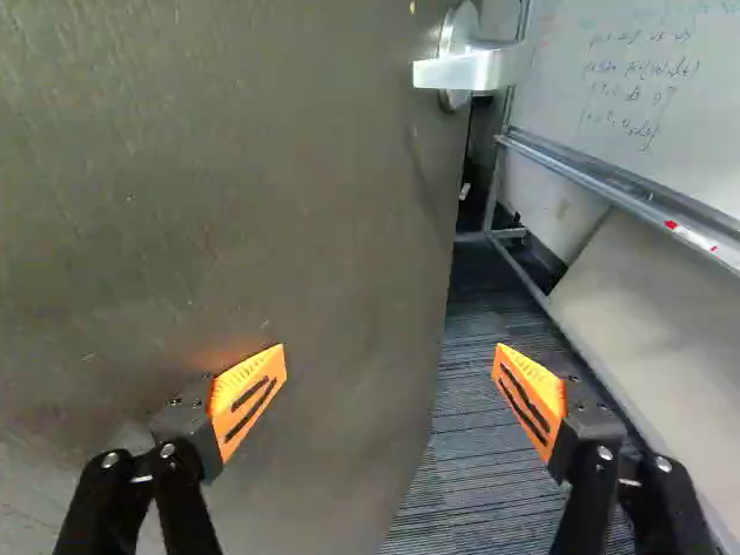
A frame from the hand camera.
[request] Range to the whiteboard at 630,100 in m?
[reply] 0.743 metres.
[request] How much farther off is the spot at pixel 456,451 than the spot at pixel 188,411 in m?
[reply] 0.748 metres.
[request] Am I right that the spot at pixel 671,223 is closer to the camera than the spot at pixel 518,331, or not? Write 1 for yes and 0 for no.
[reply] 1
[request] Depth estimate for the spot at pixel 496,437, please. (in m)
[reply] 0.887 metres.
